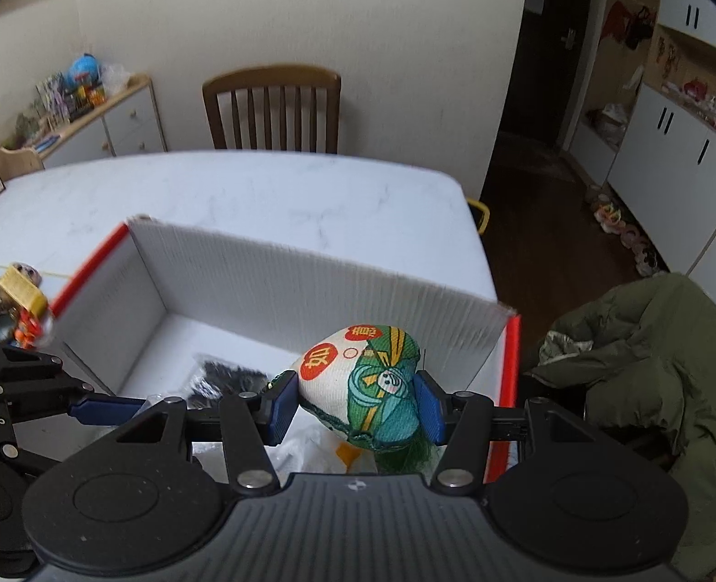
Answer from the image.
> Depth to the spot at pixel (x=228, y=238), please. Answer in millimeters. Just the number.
199
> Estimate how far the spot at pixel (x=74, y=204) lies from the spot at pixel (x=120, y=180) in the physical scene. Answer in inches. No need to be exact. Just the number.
4
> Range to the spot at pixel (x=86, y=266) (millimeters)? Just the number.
184
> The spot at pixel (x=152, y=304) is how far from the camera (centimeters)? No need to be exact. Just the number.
27
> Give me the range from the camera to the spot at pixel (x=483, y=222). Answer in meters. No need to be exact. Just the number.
1.18
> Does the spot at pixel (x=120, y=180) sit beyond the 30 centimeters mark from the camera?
Yes
